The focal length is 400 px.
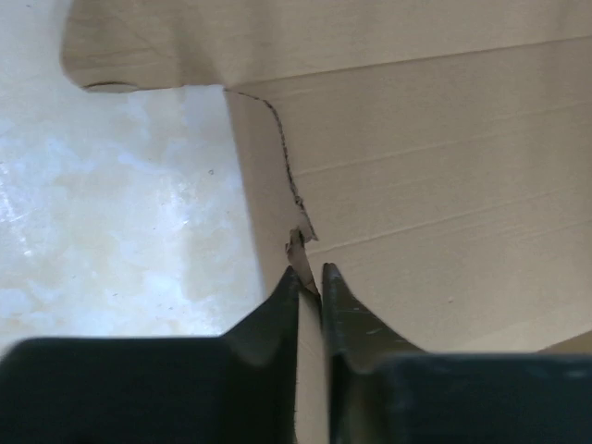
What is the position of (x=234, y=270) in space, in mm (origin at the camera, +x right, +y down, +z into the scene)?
(-33, 26, 216)

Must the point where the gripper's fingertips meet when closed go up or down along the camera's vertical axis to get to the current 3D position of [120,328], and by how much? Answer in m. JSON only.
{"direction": "down", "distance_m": 0.037}

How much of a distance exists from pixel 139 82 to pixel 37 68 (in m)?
0.034

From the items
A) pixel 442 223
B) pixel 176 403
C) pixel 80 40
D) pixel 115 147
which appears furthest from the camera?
pixel 442 223

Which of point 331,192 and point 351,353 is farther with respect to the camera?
point 331,192

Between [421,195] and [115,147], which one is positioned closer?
[115,147]

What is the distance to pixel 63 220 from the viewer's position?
176 millimetres

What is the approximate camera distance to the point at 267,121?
0.588 feet

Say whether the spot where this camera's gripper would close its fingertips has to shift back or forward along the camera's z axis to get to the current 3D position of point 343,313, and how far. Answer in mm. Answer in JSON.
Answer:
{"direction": "back", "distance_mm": 52}

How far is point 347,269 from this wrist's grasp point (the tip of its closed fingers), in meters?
0.068

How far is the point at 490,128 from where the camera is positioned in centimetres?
20.9

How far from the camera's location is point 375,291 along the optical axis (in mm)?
222

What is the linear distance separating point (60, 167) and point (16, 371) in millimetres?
154

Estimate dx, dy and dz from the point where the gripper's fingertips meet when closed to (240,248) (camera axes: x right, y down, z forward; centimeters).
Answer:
(-3.6, -0.6, 6.2)

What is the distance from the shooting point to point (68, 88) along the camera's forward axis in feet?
0.498

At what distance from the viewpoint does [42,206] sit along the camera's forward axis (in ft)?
0.558

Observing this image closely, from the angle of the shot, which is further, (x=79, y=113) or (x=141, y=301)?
(x=141, y=301)

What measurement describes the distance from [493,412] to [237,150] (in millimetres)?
167

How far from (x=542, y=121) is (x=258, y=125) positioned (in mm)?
160

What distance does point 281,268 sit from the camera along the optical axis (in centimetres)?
21.9

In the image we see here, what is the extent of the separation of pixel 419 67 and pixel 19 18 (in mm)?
160

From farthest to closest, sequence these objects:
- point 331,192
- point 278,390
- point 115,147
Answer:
point 331,192 → point 115,147 → point 278,390

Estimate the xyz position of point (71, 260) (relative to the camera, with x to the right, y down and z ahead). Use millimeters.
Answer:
(-102, 17, 185)

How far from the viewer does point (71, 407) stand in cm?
3.1

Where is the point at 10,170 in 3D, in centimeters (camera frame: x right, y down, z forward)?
(-11.1, -2.0, 15.9)

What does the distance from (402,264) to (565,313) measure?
138mm

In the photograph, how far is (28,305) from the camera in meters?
0.190
